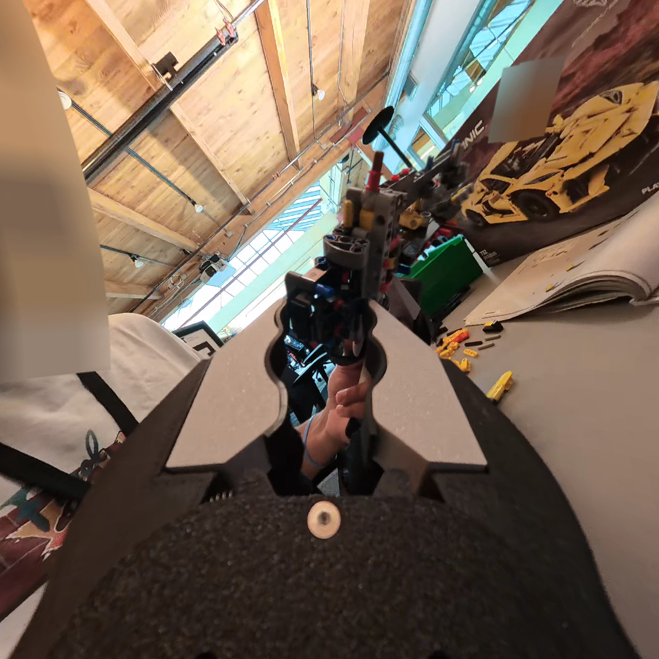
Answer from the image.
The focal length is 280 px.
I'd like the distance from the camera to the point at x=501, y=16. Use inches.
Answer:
Roughly 148.0 in from the viewpoint.
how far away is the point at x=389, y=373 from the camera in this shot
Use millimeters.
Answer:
Roughly 87 mm from the viewpoint.
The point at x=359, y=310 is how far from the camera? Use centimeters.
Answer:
Approximately 13.9 cm.
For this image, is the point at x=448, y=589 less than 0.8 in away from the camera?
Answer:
nope
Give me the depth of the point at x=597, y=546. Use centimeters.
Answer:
About 14.0 cm.
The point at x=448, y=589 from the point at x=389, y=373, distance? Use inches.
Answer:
Roughly 2.1 in in a straight line.
